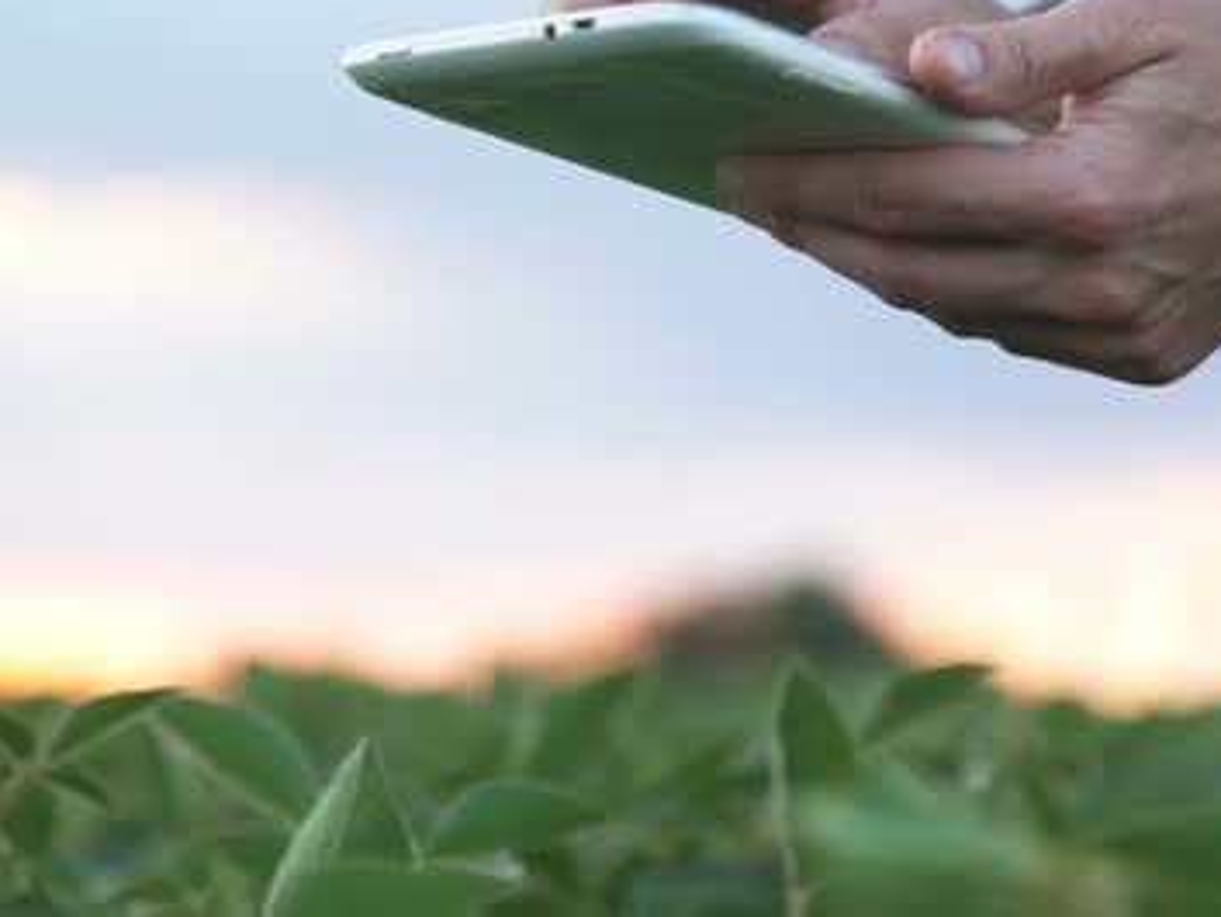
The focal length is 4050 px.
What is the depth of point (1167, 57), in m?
0.970
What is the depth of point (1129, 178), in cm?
96.4
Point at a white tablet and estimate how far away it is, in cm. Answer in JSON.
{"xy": [655, 91], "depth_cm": 89.4}
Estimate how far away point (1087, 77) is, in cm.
96.9
